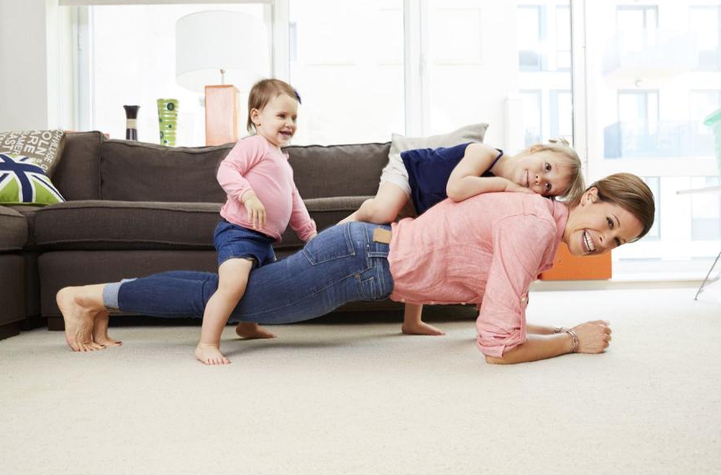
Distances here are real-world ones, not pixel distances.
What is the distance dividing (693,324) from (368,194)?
1.37 metres

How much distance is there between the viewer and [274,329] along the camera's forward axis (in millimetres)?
2161

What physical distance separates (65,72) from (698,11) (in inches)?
176

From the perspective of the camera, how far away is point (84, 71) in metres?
4.28

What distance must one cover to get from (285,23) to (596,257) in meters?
2.59

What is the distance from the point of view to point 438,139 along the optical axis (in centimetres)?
267

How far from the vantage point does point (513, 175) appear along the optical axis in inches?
61.2

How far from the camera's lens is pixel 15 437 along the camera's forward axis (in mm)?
921

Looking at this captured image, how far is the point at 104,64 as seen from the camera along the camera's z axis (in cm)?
429

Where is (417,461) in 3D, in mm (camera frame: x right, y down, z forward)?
(75, 293, 797)

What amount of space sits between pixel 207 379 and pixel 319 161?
1.60 m

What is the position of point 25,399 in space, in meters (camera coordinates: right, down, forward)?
(-0.64, 0.31, 1.16)

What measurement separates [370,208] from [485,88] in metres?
3.06

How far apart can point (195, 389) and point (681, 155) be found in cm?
421

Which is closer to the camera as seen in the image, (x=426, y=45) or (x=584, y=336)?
(x=584, y=336)

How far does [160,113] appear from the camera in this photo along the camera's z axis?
341cm

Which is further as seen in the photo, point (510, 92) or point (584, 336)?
point (510, 92)

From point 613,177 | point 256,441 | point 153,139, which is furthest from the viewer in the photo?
point 153,139

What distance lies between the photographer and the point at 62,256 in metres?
2.13

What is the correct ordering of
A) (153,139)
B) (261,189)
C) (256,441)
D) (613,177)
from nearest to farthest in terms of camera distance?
1. (256,441)
2. (613,177)
3. (261,189)
4. (153,139)

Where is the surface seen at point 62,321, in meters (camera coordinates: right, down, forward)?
(-1.04, 0.29, 2.13)

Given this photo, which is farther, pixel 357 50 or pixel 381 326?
pixel 357 50

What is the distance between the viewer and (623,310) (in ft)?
8.27
